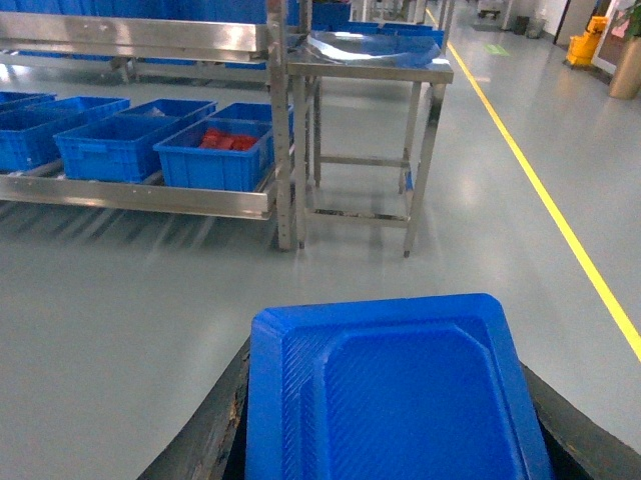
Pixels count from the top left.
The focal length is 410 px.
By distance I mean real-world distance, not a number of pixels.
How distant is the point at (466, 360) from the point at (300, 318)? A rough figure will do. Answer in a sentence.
A straight line from the point at (300, 318) to the point at (466, 360) would be 3 centimeters long.
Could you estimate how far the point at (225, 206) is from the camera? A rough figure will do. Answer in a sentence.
Measured from the camera, the point at (225, 206) is 150 centimeters away.
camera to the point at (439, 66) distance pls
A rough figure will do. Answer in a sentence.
The depth of the point at (439, 66) is 134 centimeters.
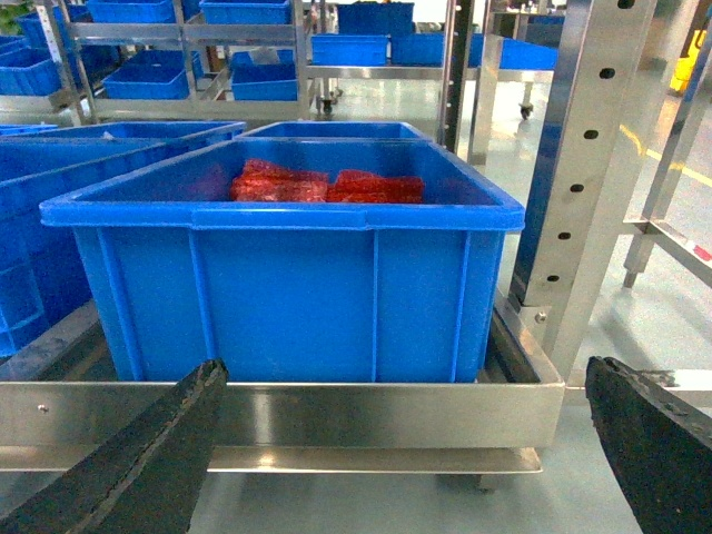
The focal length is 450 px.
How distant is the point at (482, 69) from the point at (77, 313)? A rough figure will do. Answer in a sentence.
A straight line from the point at (77, 313) to the point at (482, 69) would be 91 centimeters long.
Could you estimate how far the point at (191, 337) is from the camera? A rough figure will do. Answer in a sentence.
Measured from the camera, the point at (191, 337) is 36 centimeters away.
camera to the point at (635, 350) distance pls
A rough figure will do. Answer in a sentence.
The depth of the point at (635, 350) is 96 centimeters.
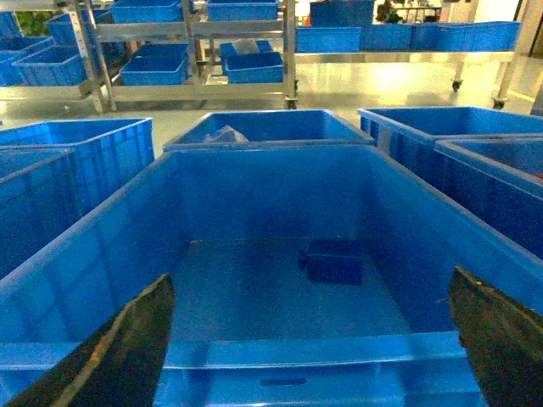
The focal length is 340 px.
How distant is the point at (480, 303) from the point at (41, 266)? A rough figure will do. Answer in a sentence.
A straight line from the point at (41, 266) to the point at (480, 303) would be 24 centimeters long.
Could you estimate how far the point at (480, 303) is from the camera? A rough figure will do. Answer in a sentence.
Measured from the camera, the point at (480, 303) is 9 centimeters away.
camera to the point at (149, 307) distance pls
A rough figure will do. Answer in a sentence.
The depth of the point at (149, 307) is 9 centimeters.
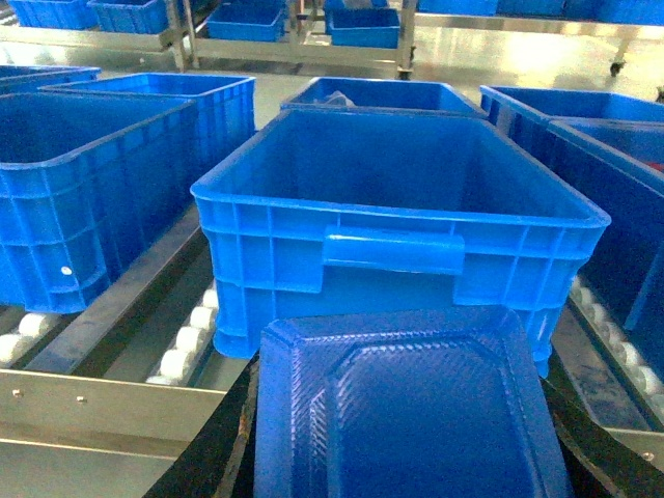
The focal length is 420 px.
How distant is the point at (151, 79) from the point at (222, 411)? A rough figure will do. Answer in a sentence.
A straight line from the point at (222, 411) to the point at (151, 79) would be 125 centimeters long.
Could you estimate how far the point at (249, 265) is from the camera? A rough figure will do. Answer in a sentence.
Measured from the camera, the point at (249, 265) is 34 centimeters away.
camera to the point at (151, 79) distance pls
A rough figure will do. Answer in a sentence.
The depth of the point at (151, 79) is 111 centimeters.
